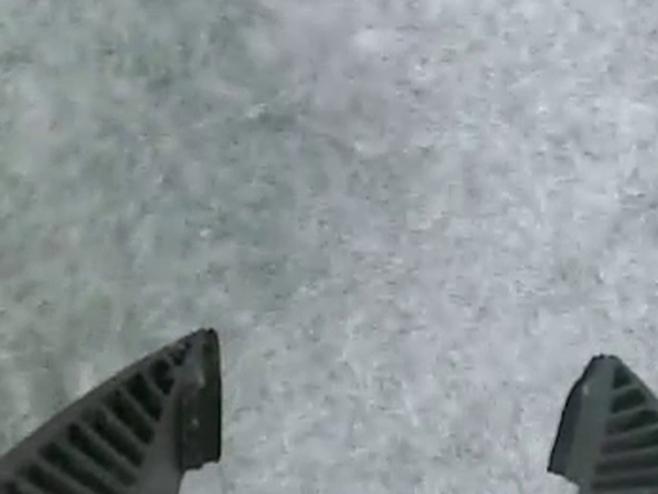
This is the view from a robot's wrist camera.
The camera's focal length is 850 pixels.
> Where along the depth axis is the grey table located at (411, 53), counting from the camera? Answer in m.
~0.213 m.
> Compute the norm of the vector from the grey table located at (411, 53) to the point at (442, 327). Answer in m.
~0.068 m.
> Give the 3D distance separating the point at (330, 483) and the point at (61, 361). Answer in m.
~0.065 m.
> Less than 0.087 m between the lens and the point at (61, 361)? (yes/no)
No.
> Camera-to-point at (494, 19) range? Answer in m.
~0.222 m.
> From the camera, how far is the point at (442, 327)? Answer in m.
~0.205 m.
